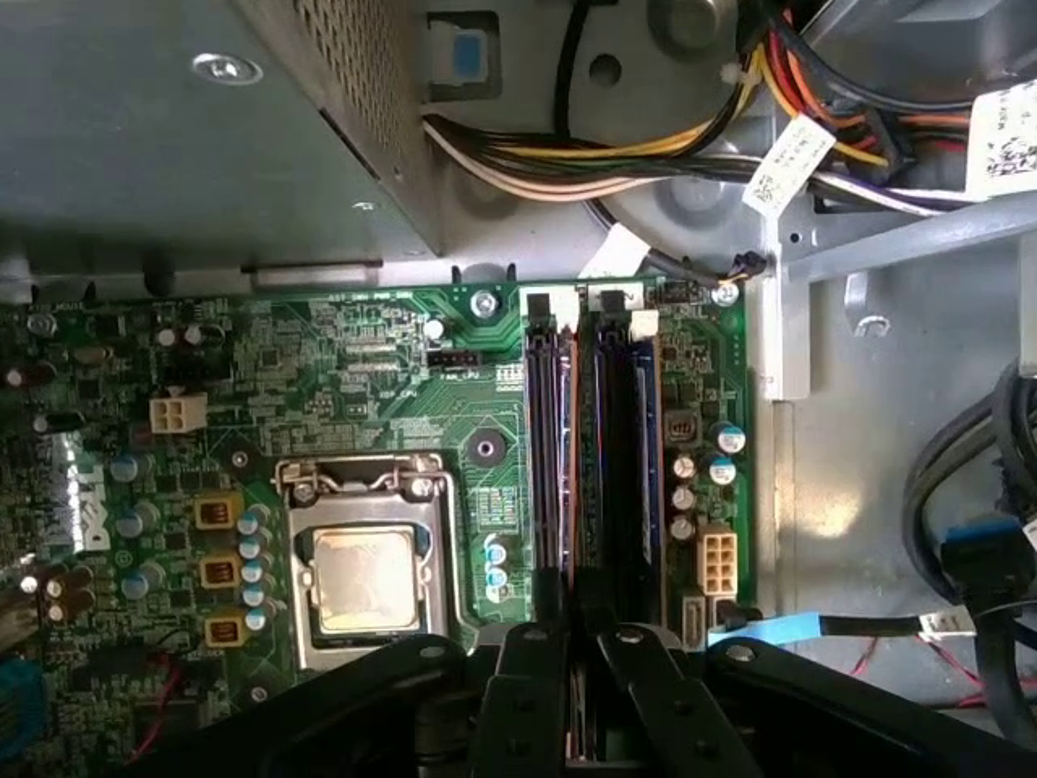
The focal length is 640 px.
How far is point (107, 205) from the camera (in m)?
0.113
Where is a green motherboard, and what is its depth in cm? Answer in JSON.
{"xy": [256, 487], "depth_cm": 19.4}
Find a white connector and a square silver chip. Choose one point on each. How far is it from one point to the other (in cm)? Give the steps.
White connector: pixel (174, 414), depth ≈ 18.2 cm
Square silver chip: pixel (365, 566), depth ≈ 19.2 cm
Difference in the image plane ≈ 7.0 cm
Depth difference = 19.2 - 18.2 = 1.0 cm
Straight-line distance = sqrt(difference in the image plane^2 + depth difference^2) = sqrt(7.0^2 + 1.0^2) = 7.1 cm
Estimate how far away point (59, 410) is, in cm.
19.2
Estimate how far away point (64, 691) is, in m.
0.199
